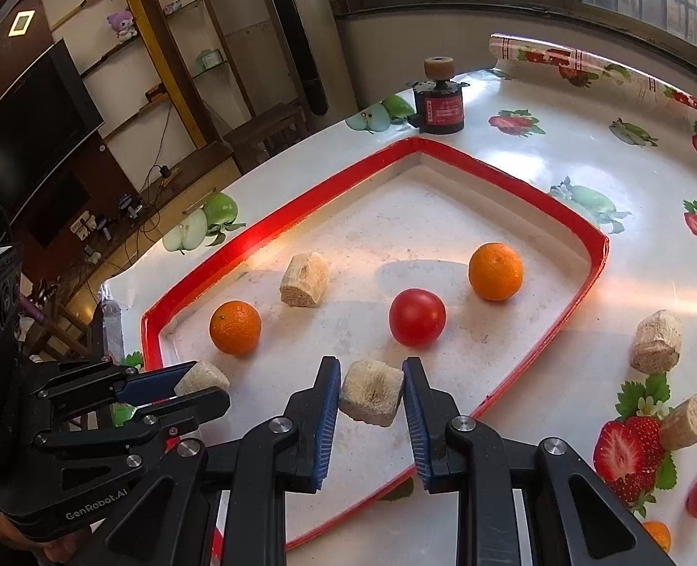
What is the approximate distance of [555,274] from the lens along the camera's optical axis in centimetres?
17.6

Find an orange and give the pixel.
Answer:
[659, 535]

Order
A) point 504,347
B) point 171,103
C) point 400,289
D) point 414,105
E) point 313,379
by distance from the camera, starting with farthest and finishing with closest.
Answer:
point 171,103
point 414,105
point 400,289
point 313,379
point 504,347

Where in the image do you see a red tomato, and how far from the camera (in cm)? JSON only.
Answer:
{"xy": [417, 317], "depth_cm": 15.9}

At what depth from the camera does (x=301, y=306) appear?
8.43 inches

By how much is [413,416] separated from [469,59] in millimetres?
1623

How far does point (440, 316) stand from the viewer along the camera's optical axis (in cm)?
16.0

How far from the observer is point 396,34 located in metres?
1.303

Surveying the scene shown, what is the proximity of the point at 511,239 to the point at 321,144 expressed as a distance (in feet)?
0.782

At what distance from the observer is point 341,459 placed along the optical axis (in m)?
0.146

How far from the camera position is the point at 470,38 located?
1025mm

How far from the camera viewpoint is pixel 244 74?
1.577 meters

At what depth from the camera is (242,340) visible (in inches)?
7.35

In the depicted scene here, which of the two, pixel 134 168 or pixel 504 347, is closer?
pixel 504 347

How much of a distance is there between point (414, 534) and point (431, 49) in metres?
1.790

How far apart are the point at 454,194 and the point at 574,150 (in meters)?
0.176

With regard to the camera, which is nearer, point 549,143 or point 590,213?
point 590,213

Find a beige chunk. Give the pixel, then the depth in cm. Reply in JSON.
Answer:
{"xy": [306, 280], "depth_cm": 19.6}

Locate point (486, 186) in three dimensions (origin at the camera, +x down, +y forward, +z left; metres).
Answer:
(-0.081, 0.229, -0.113)

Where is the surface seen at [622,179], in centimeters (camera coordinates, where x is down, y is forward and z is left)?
(-11.0, 21.2, -28.1)
